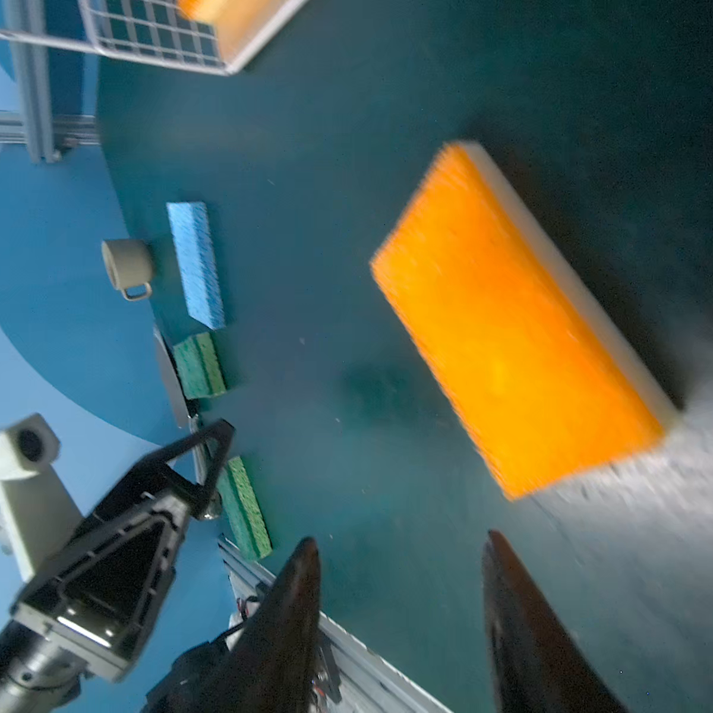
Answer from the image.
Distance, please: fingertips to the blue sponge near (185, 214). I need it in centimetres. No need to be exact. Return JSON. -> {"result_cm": 41}
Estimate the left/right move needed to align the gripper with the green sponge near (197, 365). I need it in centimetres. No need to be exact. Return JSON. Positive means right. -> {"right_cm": -23}
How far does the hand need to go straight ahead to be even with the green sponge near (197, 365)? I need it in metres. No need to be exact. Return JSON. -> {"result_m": 0.35}
